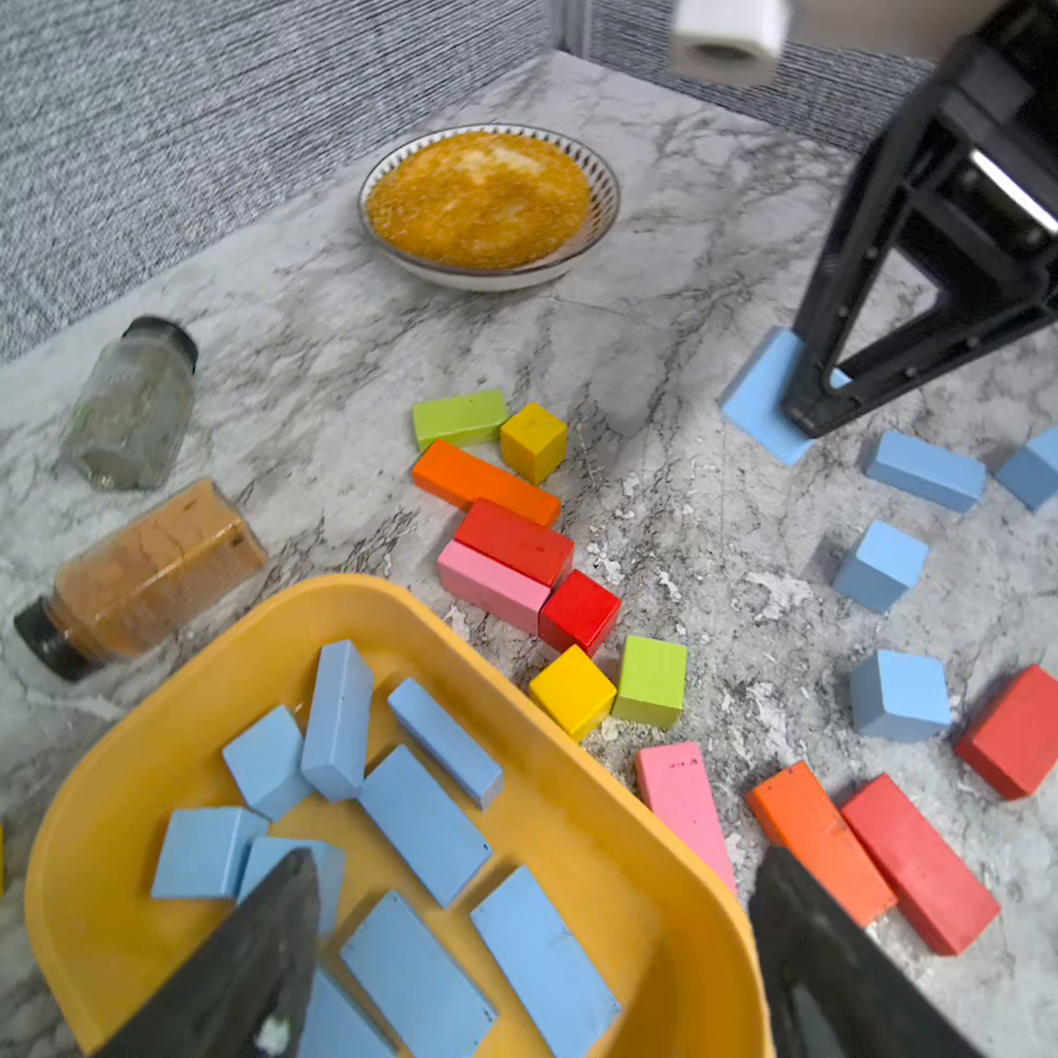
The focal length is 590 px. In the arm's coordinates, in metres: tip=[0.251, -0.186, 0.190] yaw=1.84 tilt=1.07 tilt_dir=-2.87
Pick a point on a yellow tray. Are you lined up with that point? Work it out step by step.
Yellow tray: at (645, 905)
Going straight down, the gripper lands at: (527, 930)
Error right in the picture ~ 0.048 m
Error up in the picture ~ 0.009 m
Picture right, in the arm's axes = (cos(yaw), sin(yaw)) = (cos(1.84), sin(1.84)) = (-0.266, 0.964)
Picture up, in the arm's axes = (-sin(yaw), cos(yaw)) = (-0.964, -0.266)
Move = error right * picture right + error up * picture up = 0.048 * (-0.266, 0.964) + 0.009 * (-0.964, -0.266) = (-0.021, 0.044) m
Target = tip + move = (0.251, -0.186) + (-0.021, 0.044) = (0.230, -0.142) m
Length of the move = sqrt((-0.021)**2 + 0.044**2) = 0.049 m
Lined up (within 0.02 m)? 0.049 >= 0.02, so no
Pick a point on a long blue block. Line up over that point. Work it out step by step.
Long blue block: at (411, 975)
Going straight down, the gripper lands at: (527, 930)
Error right in the picture ~ -0.044 m
Error up in the picture ~ -0.014 m
Picture right, in the arm's axes = (cos(yaw), sin(yaw)) = (cos(1.84), sin(1.84)) = (-0.266, 0.964)
Picture up, in the arm's axes = (-sin(yaw), cos(yaw)) = (-0.964, -0.266)
Move = error right * picture right + error up * picture up = -0.044 * (-0.266, 0.964) + (-0.014) * (-0.964, -0.266) = (0.025, -0.039) m
Target = tip + move = (0.251, -0.186) + (0.025, -0.039) = (0.276, -0.225) m
Length of the move = sqrt(0.025**2 + (-0.039)**2) = 0.046 m
Lined up already (within 0.02 m)? 0.046 >= 0.02, so no
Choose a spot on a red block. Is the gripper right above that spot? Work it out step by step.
Red block: at (951, 909)
Going straight down, the gripper lands at: (527, 930)
Error right in the picture ~ 0.169 m
Error up in the picture ~ 0.007 m
Picture right, in the arm's axes = (cos(yaw), sin(yaw)) = (cos(1.84), sin(1.84)) = (-0.266, 0.964)
Picture up, in the arm's axes = (-sin(yaw), cos(yaw)) = (-0.964, -0.266)
Move = error right * picture right + error up * picture up = 0.169 * (-0.266, 0.964) + 0.007 * (-0.964, -0.266) = (-0.052, 0.161) m
Target = tip + move = (0.251, -0.186) + (-0.052, 0.161) = (0.199, -0.025) m
Length of the move = sqrt((-0.052)**2 + 0.161**2) = 0.169 m
Lined up (within 0.02 m)? 0.169 >= 0.02, so no
